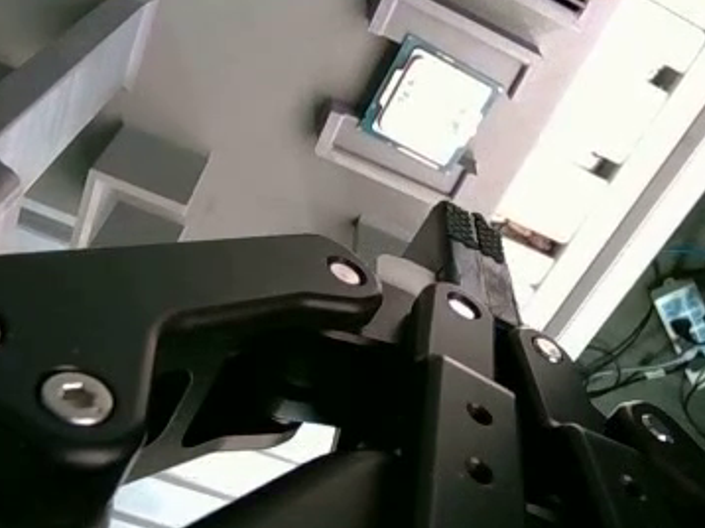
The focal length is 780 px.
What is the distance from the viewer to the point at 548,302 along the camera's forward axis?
1.099ft

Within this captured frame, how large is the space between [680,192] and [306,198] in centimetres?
14.8

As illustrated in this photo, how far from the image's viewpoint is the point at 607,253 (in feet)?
1.06

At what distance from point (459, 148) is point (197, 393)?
0.20 metres

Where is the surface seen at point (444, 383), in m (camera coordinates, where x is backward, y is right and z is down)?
(-0.098, 0.012, 0.015)

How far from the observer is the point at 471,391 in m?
0.10

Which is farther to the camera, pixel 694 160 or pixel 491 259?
pixel 694 160

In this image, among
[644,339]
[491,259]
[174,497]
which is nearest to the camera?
[491,259]

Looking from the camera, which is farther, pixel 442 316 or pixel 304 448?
pixel 304 448

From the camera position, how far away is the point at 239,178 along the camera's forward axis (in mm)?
304

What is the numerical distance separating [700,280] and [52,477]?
4.461 feet

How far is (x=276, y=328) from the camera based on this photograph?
0.11 meters

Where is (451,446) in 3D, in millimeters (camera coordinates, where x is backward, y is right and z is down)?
(-87, 11, 21)

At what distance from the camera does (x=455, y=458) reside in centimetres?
8.5

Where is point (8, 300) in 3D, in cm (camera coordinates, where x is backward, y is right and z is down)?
(-8.2, -3.5, 0.4)

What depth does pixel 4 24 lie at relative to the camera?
10.99 inches

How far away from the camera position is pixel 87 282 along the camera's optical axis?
9.0 cm

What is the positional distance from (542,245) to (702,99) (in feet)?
0.27

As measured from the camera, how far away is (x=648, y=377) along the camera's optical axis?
1.40m

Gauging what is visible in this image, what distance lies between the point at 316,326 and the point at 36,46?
21.8cm

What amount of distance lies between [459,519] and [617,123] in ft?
0.81

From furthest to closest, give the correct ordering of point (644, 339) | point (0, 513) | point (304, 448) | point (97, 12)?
point (644, 339)
point (304, 448)
point (97, 12)
point (0, 513)
